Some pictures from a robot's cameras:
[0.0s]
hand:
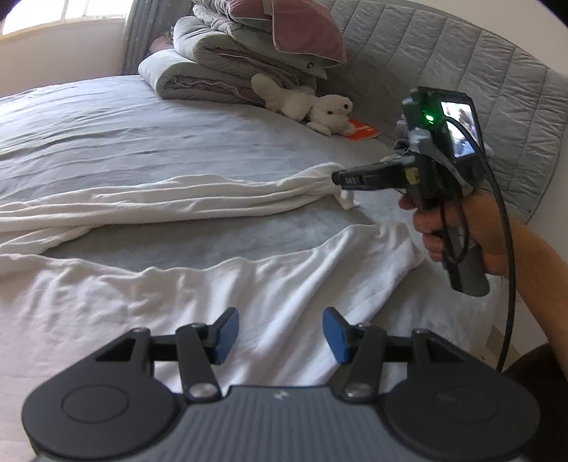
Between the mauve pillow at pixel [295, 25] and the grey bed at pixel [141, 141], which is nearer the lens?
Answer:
grey bed
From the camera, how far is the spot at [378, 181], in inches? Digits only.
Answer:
8.7
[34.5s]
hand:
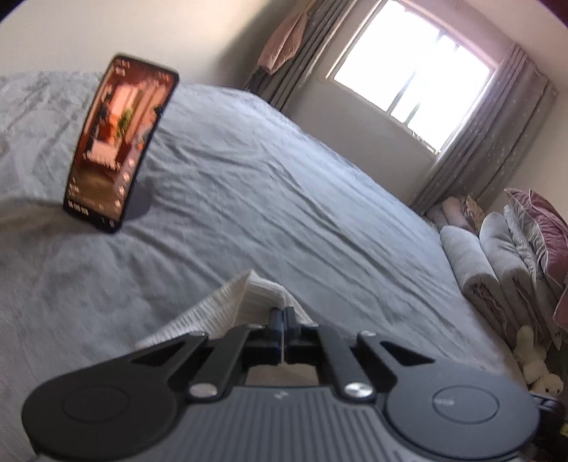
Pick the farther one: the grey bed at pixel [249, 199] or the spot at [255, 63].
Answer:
spot at [255, 63]
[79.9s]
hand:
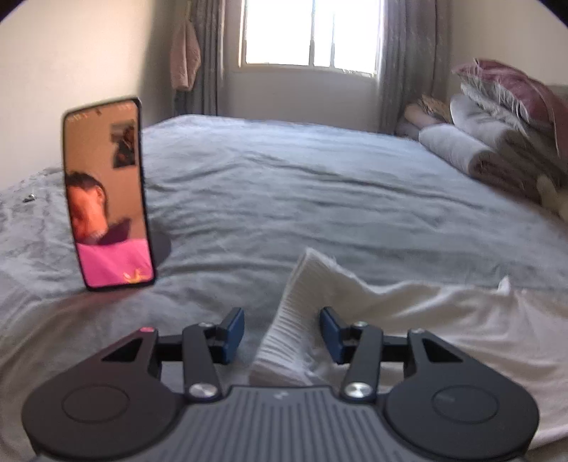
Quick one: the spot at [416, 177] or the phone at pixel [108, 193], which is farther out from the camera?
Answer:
spot at [416, 177]
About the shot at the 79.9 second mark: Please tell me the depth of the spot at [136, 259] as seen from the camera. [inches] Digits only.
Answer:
8.1
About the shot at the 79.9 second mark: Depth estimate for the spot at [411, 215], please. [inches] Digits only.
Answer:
14.9
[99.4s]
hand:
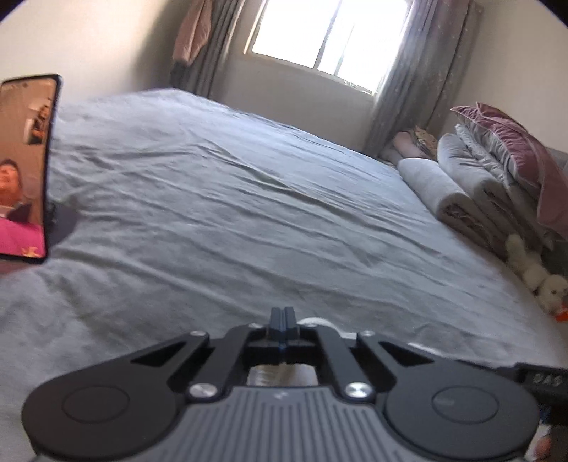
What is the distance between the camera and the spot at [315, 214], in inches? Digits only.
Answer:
16.8
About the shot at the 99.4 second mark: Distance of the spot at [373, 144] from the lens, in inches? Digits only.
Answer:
86.9
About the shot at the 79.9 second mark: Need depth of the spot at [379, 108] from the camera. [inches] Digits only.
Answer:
81.5
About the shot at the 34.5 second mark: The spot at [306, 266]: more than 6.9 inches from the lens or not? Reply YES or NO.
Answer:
YES
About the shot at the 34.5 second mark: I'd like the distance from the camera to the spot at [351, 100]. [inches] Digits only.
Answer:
86.0
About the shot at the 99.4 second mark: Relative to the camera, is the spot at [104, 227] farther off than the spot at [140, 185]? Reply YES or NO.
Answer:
NO
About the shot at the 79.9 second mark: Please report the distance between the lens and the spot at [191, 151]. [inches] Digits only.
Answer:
25.5
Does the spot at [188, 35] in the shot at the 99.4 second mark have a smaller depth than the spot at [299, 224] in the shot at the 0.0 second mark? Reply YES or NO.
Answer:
NO
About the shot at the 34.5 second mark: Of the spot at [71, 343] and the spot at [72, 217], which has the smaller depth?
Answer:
spot at [71, 343]
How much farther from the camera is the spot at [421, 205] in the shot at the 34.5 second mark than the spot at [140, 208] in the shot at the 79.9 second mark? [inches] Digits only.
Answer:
78.8
